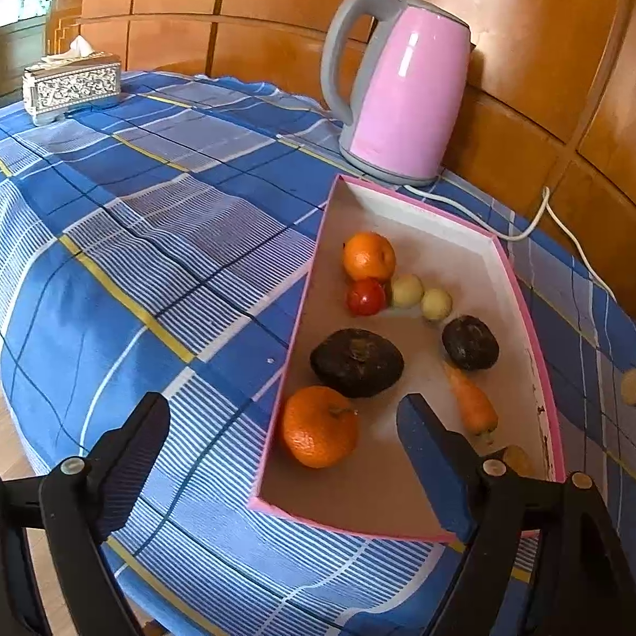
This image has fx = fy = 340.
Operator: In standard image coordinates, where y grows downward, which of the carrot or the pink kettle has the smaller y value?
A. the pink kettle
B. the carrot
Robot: A. the pink kettle
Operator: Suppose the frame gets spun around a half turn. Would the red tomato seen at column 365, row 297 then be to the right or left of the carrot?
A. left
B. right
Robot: B. right
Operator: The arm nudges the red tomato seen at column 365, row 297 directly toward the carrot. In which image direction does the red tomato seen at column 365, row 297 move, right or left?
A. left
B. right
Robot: B. right
